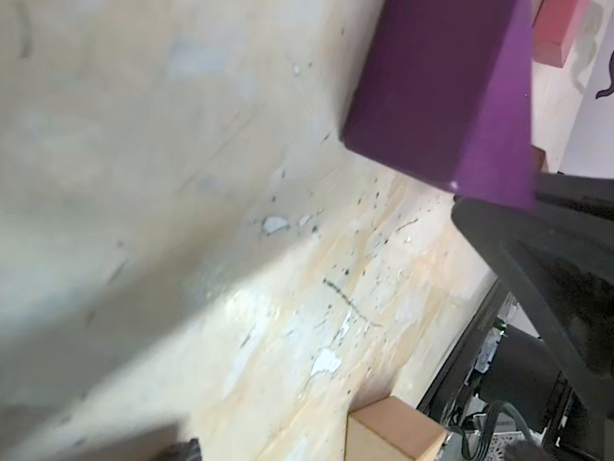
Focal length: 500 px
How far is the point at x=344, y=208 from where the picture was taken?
12.6 cm

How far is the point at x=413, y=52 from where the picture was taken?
9.5 cm

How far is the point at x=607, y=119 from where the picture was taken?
59.0 cm

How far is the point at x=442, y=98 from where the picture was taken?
9.1 cm

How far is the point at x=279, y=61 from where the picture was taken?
8.2 cm

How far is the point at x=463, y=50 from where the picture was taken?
8.8 cm

